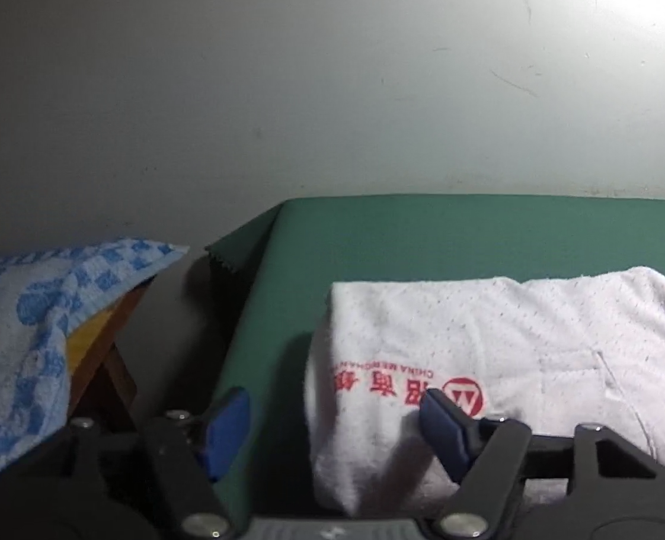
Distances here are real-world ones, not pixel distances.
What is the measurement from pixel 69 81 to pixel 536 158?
22.97 inches

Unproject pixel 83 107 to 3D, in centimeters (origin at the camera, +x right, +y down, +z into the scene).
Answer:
(-31.0, -20.6, 46.3)

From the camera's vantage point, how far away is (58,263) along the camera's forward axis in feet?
1.407

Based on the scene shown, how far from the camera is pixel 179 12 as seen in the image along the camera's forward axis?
41.2 centimetres

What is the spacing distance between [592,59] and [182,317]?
642 millimetres

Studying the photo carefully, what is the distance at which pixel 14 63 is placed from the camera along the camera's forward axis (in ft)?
1.390

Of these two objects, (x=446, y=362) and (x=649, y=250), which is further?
(x=649, y=250)

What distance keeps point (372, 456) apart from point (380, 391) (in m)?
0.028

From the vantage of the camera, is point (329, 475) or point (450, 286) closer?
point (329, 475)

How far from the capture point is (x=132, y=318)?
24.00 inches

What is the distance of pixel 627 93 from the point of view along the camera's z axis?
430mm

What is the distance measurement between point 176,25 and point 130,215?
0.250 meters

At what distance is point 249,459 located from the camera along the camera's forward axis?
8.30 inches

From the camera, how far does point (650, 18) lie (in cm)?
37.6

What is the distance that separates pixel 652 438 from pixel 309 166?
1.432 feet

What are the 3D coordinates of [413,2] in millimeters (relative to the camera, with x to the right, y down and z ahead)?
(85, -287, 405)

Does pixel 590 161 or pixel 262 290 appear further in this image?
pixel 590 161

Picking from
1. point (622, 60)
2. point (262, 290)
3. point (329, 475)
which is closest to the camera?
point (329, 475)

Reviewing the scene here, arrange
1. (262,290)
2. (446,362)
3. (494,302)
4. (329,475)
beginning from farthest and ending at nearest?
1. (262,290)
2. (494,302)
3. (446,362)
4. (329,475)

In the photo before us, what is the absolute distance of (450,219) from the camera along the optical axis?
0.442 meters

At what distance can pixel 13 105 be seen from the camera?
17.84 inches

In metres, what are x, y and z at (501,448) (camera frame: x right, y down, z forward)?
(0.037, 0.039, 0.086)

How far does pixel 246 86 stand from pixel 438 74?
0.695 ft
